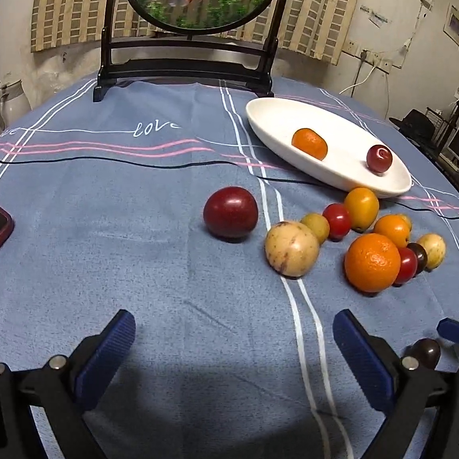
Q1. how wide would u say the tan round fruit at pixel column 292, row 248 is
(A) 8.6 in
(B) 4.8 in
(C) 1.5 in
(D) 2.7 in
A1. (C) 1.5 in

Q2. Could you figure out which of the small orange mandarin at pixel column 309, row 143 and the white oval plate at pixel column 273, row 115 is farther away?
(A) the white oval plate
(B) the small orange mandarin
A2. (A) the white oval plate

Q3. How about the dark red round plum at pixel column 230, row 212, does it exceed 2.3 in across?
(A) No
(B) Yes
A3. (A) No

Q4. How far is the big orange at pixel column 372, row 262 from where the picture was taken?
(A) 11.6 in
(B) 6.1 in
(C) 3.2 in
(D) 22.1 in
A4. (B) 6.1 in

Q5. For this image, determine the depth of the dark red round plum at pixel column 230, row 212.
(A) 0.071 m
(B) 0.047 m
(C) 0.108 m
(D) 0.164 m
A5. (D) 0.164 m

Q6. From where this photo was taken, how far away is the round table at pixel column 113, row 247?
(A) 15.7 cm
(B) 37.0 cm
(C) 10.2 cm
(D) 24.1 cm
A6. (A) 15.7 cm

